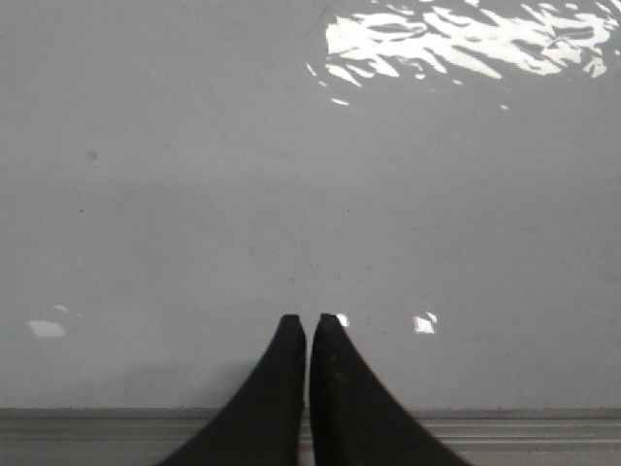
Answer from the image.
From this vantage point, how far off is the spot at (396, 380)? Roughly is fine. About 14 cm
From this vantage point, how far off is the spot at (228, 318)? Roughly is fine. About 15 cm
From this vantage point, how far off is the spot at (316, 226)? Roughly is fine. About 15 cm
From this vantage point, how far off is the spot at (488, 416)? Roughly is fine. About 14 cm
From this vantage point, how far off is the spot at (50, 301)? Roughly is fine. About 15 cm
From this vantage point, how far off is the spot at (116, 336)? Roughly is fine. About 15 cm
